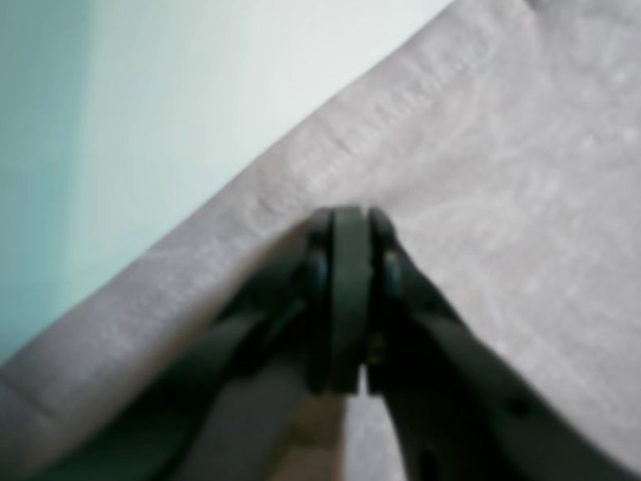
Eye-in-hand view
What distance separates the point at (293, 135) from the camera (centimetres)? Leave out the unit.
12

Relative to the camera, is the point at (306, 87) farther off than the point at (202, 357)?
Yes

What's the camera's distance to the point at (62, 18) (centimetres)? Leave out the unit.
11

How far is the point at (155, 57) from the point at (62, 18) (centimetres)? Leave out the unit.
2

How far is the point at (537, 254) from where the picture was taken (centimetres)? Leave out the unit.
12

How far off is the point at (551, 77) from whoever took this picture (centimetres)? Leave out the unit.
12

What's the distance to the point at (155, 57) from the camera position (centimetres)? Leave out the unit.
11

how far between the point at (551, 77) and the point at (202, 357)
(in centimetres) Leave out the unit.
12

